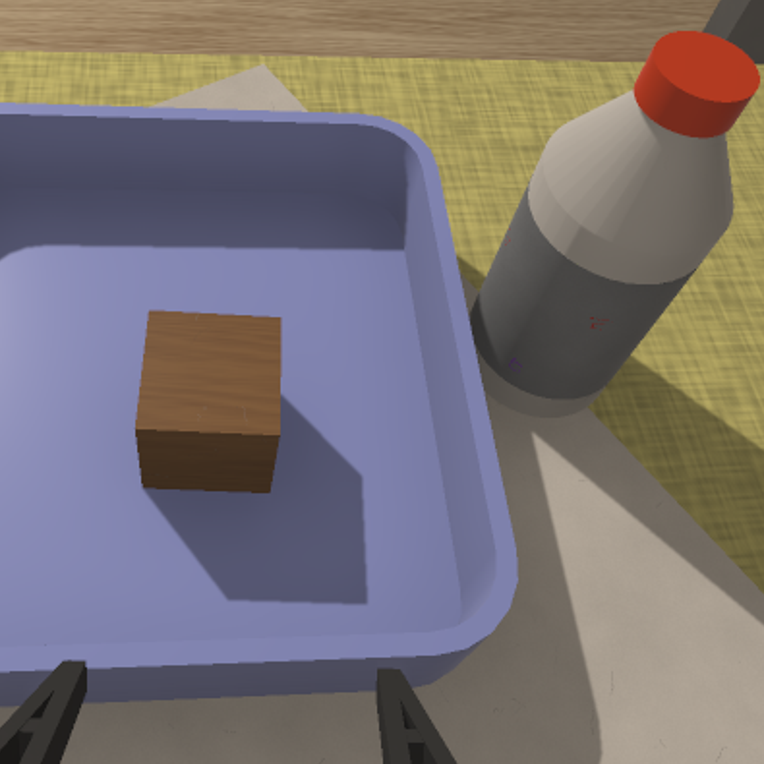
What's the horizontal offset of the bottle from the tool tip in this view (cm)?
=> 10.3 cm right
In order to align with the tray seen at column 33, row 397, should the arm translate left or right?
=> left
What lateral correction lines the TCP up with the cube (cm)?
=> 2.0 cm left
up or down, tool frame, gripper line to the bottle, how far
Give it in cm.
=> 5.4 cm up
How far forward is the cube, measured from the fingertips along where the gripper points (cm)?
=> around 15.1 cm
